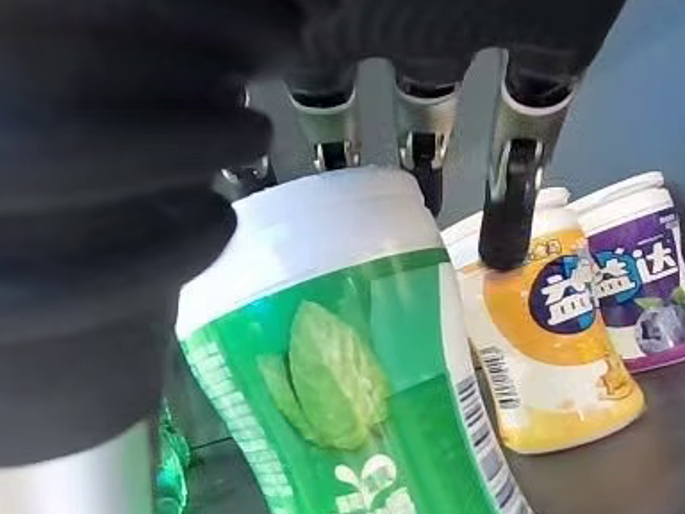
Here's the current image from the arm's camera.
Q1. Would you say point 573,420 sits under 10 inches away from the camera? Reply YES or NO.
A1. YES.

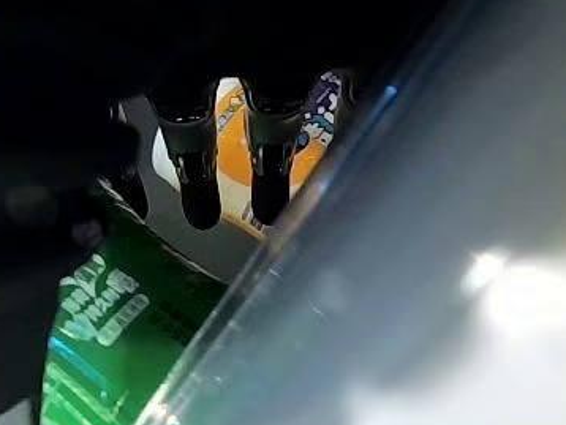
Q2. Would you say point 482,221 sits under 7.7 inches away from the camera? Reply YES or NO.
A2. YES.

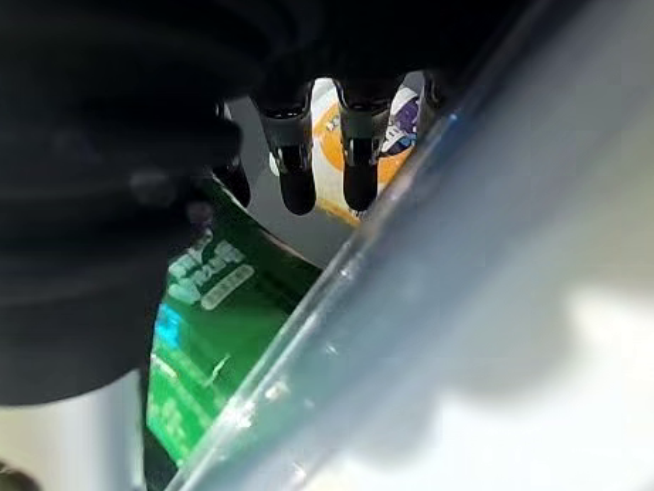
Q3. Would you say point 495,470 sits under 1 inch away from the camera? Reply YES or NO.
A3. NO.

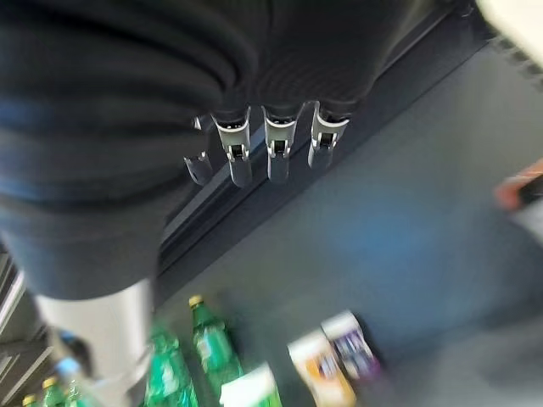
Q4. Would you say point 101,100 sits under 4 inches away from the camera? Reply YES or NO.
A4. YES.

